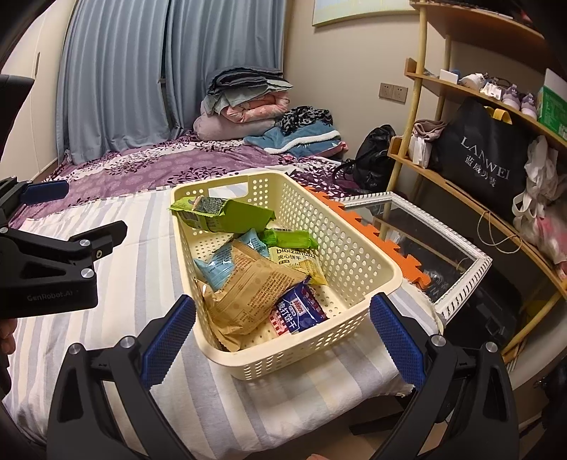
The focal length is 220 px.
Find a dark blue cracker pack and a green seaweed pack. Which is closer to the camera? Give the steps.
Dark blue cracker pack: at (297, 313), depth ≈ 18.4 cm
Green seaweed pack: at (226, 212), depth ≈ 24.2 cm
Depths: 18.4 < 24.2
Closer to the camera: dark blue cracker pack
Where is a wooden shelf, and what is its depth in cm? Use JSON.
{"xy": [469, 200], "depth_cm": 44.0}
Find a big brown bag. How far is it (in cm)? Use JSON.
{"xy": [248, 293], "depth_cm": 18.3}
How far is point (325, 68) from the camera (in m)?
1.145
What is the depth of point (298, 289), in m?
0.199
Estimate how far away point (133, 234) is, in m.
0.366
